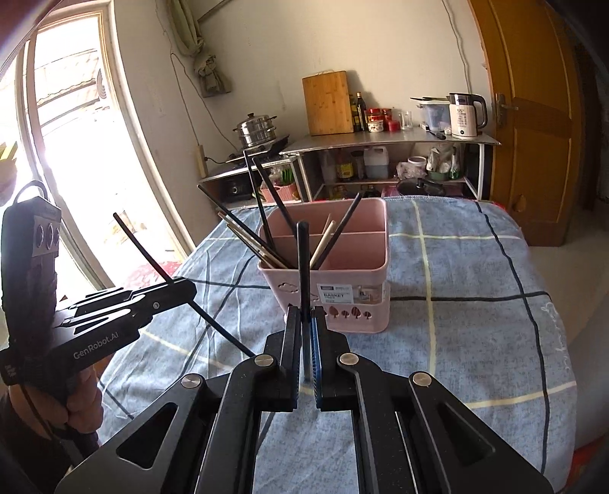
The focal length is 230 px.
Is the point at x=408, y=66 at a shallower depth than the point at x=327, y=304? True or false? False
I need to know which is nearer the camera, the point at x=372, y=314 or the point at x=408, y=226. point at x=372, y=314
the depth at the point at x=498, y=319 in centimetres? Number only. 22.4
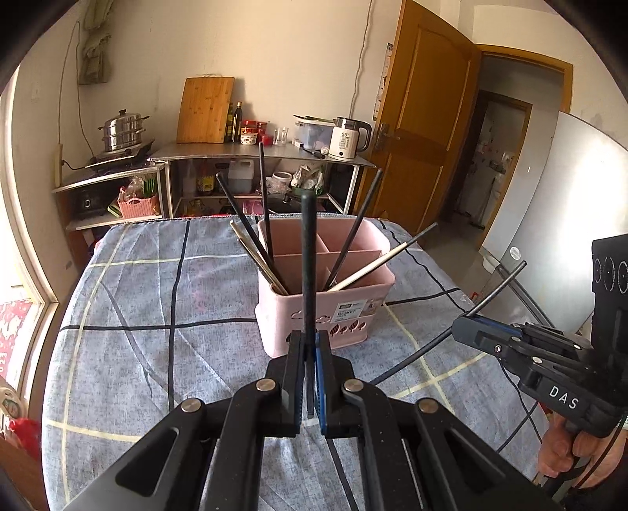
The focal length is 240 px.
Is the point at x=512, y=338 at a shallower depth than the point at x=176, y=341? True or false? True
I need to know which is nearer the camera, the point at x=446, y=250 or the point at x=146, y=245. point at x=146, y=245
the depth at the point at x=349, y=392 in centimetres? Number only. 7.6
